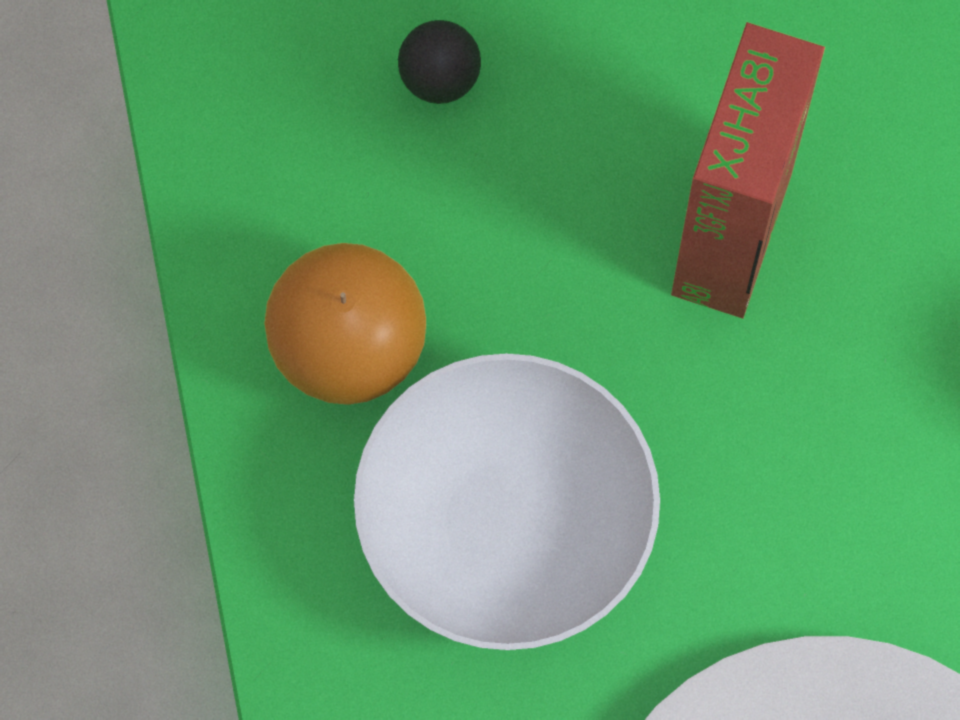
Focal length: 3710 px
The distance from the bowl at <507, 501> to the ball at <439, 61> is 0.7 feet.
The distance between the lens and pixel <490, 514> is 6.1 feet.
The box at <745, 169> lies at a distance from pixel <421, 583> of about 0.9 feet.
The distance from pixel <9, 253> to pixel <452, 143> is 2.7 feet.
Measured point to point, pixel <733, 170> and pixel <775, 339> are 0.6 feet apart.
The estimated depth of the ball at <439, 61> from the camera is 6.2 feet.
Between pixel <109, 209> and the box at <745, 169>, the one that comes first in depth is the box at <745, 169>.
